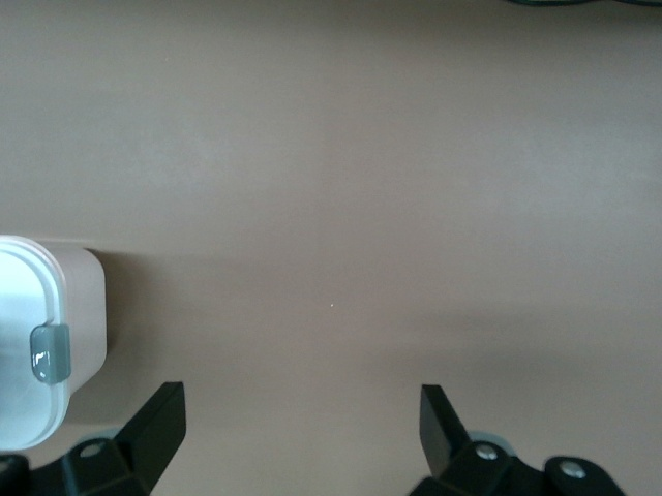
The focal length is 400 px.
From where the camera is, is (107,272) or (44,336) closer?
(44,336)

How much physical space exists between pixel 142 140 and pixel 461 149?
0.457 m

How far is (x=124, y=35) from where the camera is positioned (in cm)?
55.3

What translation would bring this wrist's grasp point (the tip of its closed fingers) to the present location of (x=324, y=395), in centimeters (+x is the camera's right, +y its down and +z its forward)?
(-0.3, 16.0, 43.8)

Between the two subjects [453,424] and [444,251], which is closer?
[453,424]

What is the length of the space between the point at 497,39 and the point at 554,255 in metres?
0.322

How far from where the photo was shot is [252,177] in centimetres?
57.3

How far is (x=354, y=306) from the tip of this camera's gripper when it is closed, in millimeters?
430

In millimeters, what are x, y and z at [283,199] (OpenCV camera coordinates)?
(-71, -71, 576)

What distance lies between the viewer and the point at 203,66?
558mm

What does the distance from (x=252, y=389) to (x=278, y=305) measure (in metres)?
0.134

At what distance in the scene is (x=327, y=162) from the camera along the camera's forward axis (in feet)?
1.879

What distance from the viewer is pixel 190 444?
60.6cm

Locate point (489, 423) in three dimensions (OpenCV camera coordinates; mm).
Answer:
(239, 266, 609)

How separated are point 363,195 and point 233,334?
0.280 metres

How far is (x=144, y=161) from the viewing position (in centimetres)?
56.9

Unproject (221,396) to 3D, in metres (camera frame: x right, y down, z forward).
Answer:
(-0.168, 0.221, 0.600)

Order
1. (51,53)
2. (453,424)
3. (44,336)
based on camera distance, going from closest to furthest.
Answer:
(453,424) < (44,336) < (51,53)

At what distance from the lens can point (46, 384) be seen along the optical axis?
0.440 metres

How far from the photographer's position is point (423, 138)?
0.571 metres

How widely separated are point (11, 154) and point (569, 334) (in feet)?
2.809

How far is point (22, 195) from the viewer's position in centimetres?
57.0

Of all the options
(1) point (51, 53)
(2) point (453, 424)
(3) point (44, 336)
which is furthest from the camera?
(1) point (51, 53)

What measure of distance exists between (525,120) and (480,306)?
0.910ft

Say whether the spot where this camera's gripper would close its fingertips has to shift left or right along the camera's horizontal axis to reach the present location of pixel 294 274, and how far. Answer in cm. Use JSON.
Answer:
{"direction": "left", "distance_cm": 4.7}

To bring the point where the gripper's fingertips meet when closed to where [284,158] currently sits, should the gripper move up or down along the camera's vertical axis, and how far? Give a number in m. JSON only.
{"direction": "up", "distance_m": 0.190}

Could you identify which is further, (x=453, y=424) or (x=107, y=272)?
(x=107, y=272)
